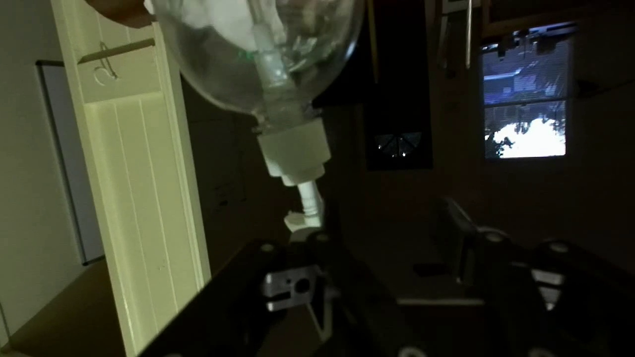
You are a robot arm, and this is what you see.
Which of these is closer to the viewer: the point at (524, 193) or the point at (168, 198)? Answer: point at (168, 198)
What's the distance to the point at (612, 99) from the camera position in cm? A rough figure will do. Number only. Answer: 345
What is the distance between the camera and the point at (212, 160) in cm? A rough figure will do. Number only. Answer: 236
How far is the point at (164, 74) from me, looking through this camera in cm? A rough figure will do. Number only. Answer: 70
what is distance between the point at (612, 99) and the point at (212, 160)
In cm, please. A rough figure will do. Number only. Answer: 369
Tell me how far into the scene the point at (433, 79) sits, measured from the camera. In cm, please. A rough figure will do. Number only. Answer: 388
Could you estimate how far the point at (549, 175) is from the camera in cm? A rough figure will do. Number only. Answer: 375
